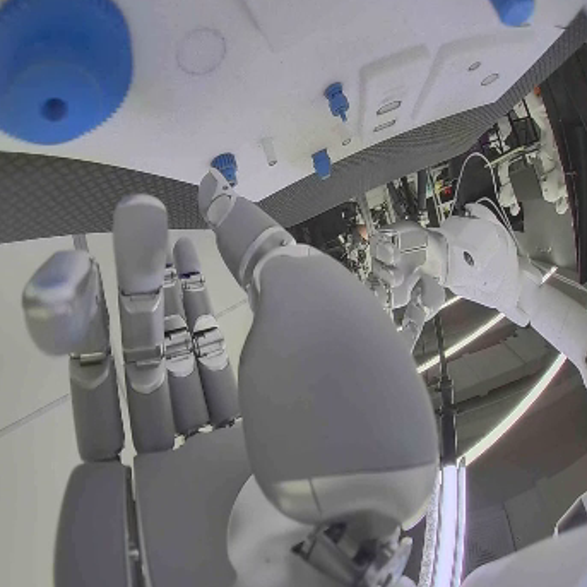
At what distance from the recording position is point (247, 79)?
0.109m

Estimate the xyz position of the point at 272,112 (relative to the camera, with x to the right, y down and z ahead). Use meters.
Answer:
(-0.011, -0.106, 0.149)

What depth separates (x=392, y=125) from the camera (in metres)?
0.229

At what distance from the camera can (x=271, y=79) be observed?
0.117 m

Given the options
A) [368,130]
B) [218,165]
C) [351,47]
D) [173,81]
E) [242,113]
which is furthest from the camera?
[368,130]

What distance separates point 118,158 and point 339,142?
22.6 centimetres

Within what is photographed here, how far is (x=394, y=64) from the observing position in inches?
5.03

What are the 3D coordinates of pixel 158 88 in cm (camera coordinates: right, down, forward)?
(-6.4, -8.3, 8.4)

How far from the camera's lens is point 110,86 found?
0.054 metres

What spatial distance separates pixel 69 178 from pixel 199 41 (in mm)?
119

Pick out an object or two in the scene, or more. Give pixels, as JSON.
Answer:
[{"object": "gear", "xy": [52, 59]}]

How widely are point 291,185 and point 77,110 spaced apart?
0.313 m

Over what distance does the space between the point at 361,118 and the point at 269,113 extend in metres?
0.100

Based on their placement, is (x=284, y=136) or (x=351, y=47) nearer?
(x=351, y=47)

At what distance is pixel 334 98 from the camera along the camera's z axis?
0.473 feet

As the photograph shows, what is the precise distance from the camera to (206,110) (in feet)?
0.389

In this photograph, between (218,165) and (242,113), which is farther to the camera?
(218,165)

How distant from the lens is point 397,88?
0.154 m
